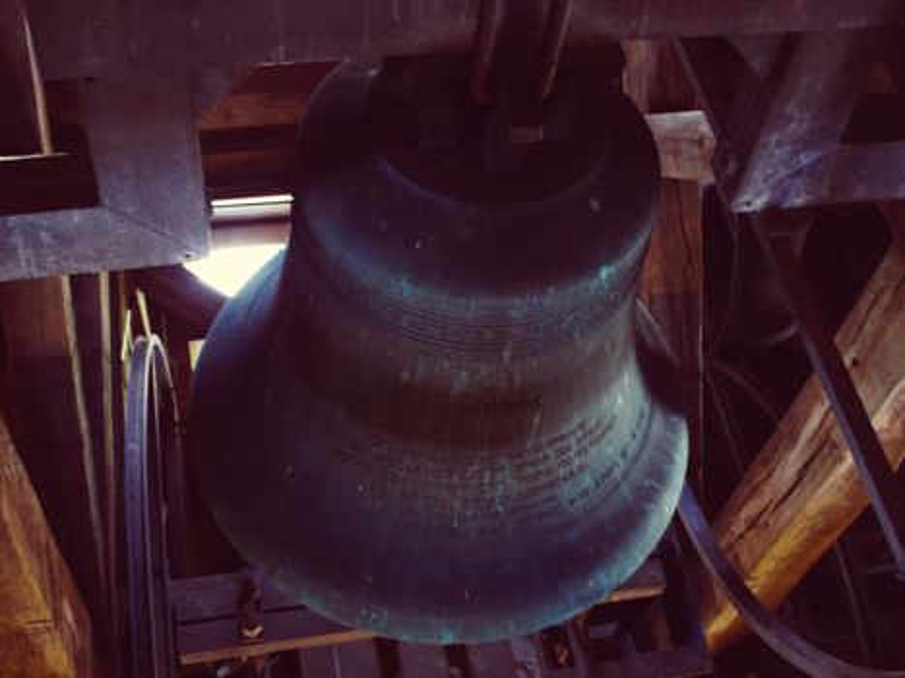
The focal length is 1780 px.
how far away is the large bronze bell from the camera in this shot approximately 3.50 metres
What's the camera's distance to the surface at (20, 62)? approximately 3.24 metres
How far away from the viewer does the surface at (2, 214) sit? approximately 3.46 metres
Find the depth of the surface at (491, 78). approximately 3.25 metres
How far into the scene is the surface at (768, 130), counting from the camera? approximately 3.64 metres
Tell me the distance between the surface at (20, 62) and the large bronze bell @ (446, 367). approximately 0.99 metres
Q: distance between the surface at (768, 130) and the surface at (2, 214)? approximately 1.54 metres
